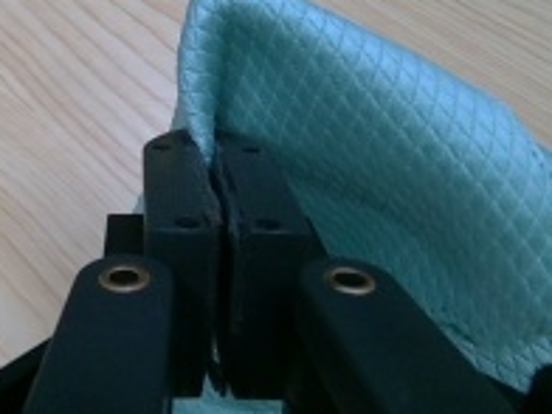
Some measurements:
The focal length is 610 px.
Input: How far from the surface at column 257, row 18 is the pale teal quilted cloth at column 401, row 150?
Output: 33 mm.
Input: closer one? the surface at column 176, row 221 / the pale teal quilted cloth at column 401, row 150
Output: The surface at column 176, row 221.
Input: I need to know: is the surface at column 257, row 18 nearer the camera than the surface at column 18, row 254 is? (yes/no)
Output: Yes.
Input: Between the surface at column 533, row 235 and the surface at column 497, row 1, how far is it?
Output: 126 mm.
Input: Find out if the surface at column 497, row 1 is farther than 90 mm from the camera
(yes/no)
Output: Yes.
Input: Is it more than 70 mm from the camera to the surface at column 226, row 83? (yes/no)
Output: Yes.
